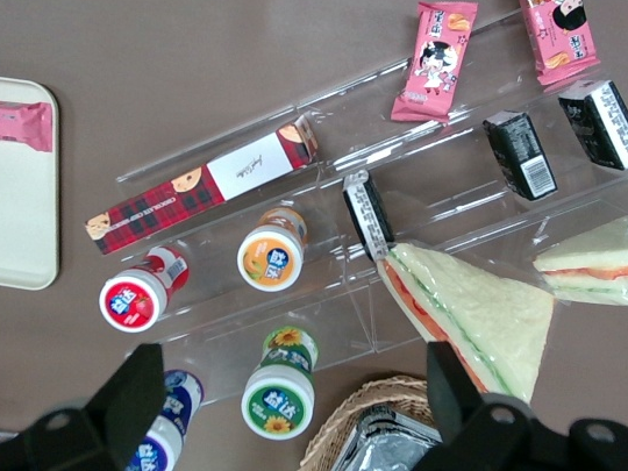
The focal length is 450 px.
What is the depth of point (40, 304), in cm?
59.2
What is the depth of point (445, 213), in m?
0.53
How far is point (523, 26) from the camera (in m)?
0.48
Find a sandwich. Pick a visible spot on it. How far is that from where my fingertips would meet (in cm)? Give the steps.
Where the fingertips would meet: at (299, 346), depth ≈ 15.5 cm
Sandwich: at (493, 319), depth ≈ 33.5 cm
Ahead = object depth - fingertip depth = 33.5 - 15.5 = 18.0 cm
Right of the fingertips ≈ 13.4 cm
Down from the fingertips ≈ 4.2 cm
Straight-line distance = √(ahead² + right² + down²) = √(18.0² + 13.4² + 4.2²) = 22.8 cm
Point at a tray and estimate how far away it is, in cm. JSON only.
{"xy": [5, 180], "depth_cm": 55.5}
